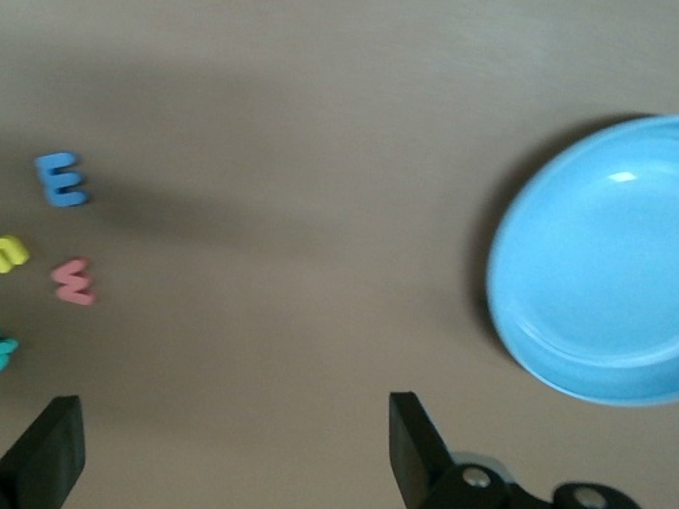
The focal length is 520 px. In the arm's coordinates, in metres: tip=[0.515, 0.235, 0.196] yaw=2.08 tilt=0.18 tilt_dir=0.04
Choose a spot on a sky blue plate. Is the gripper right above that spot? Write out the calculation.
Sky blue plate: pixel (592, 282)
Where the gripper would land: (277, 216)
Error right in the image ≈ 0.216 m
Error up in the image ≈ -0.044 m
Image right, in the arm's axes = (cos(yaw), sin(yaw)) = (cos(2.08), sin(2.08)) = (-0.487, 0.873)
Image up, in the arm's axes = (-sin(yaw), cos(yaw)) = (-0.873, -0.487)
Move = error right × image right + error up × image up = 0.216 × (-0.487, 0.873) + (-0.044) × (-0.873, -0.487) = (-0.067, 0.210) m
New position = tip + move = (0.515, 0.235) + (-0.067, 0.210) = (0.448, 0.445) m
Length of the move = √((-0.067)² + 0.210²) = 0.220 m
Lined up (within 0.02 m)? 0.220 ≥ 0.02, so no
